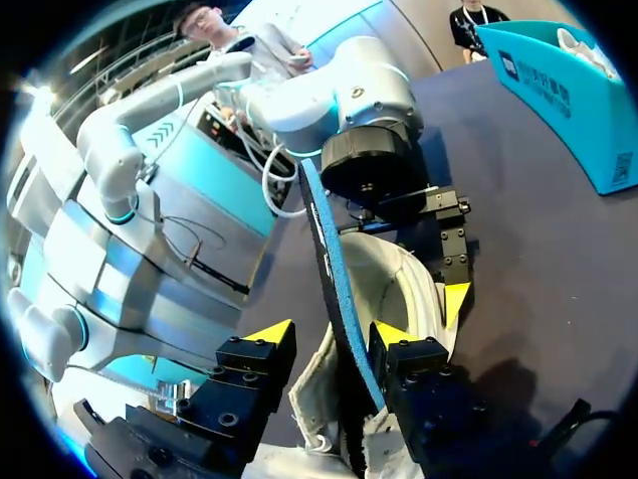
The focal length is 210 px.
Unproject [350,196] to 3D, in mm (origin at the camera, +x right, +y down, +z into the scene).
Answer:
(25, -34, 165)

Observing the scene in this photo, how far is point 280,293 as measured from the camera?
0.38 meters

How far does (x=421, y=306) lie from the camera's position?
4.51 inches

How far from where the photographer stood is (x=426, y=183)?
0.516 feet

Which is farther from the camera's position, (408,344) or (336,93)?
(336,93)

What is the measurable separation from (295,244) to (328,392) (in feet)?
1.08

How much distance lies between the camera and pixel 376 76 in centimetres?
17.6

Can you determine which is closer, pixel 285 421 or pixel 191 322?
pixel 285 421

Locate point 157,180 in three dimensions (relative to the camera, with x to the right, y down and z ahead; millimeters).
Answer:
(-1774, -644, 1744)

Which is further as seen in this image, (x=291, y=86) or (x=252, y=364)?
(x=291, y=86)

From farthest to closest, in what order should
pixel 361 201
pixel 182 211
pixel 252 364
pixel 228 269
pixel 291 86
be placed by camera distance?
1. pixel 228 269
2. pixel 182 211
3. pixel 291 86
4. pixel 361 201
5. pixel 252 364

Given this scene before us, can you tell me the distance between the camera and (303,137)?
0.28 metres

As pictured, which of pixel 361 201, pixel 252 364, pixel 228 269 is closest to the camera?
pixel 252 364

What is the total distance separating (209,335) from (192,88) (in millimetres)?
731

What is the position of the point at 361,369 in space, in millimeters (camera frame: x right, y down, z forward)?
(21, 66, 91)

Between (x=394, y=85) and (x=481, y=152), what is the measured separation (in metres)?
0.16

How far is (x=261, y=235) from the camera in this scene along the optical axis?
2.60 meters

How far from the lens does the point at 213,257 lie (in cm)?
216.1

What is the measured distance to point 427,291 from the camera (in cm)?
12.3

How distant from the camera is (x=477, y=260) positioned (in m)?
0.17

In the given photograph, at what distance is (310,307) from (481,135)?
1.238 feet

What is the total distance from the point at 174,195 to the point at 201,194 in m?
0.33

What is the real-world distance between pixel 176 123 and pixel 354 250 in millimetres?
2838
